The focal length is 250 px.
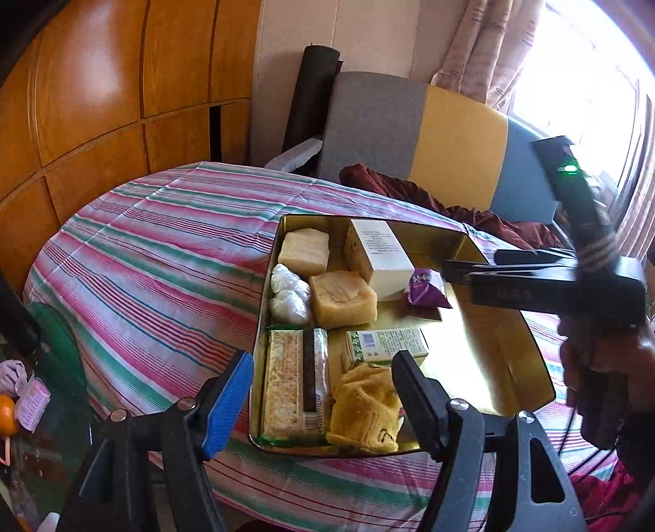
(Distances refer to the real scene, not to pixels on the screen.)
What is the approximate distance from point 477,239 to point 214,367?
515 mm

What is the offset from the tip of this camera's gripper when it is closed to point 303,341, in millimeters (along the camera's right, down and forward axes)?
(-15, 13, 79)

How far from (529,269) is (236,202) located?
0.45 metres

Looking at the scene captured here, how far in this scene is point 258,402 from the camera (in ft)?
0.54

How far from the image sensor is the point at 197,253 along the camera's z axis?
31.8 centimetres

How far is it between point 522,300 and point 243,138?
1.41 m

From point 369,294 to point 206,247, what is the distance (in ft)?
0.78

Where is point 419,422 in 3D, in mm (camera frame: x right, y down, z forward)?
(35, 49, 75)

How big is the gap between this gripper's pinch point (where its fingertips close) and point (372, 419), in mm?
54

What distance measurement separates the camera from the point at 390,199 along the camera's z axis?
1.684 feet

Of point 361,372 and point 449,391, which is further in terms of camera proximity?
point 449,391

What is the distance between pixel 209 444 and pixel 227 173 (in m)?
0.60

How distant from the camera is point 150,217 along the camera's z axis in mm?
380

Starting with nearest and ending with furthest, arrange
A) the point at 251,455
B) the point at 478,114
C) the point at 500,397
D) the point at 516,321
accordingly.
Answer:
the point at 251,455, the point at 500,397, the point at 516,321, the point at 478,114

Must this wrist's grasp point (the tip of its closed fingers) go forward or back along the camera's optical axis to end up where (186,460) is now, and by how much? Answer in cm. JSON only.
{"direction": "back", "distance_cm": 8.2}

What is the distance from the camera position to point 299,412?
0.542 feet

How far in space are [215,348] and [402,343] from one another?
0.17 metres

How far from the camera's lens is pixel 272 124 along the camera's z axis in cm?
115.3

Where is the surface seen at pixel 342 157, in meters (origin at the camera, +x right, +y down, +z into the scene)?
(0.082, -0.525, 0.936)

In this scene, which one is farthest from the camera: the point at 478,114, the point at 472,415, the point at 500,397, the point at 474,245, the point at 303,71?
the point at 303,71

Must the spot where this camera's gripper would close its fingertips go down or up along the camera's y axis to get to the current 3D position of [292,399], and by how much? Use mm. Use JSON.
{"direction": "down", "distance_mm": 50}

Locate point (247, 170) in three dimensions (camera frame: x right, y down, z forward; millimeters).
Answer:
(-184, -282, 552)

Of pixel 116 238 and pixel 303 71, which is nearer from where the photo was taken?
pixel 116 238

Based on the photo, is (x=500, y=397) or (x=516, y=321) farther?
(x=516, y=321)

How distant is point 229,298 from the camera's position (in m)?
0.27

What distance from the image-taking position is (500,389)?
8.11 inches

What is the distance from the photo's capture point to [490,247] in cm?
42.6
